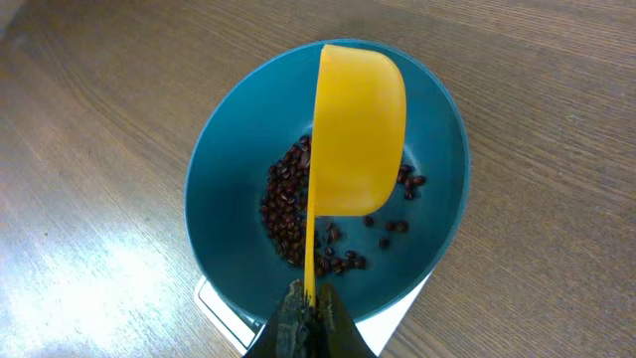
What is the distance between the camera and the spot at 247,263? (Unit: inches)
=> Roughly 8.4 in.
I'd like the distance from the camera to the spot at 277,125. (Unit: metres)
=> It's roughly 0.249 m from the lens.
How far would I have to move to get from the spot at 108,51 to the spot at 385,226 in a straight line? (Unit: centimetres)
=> Roughly 50.0 cm in a straight line.
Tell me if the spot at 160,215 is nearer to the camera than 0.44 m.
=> Yes.
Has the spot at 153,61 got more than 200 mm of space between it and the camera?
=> Yes.
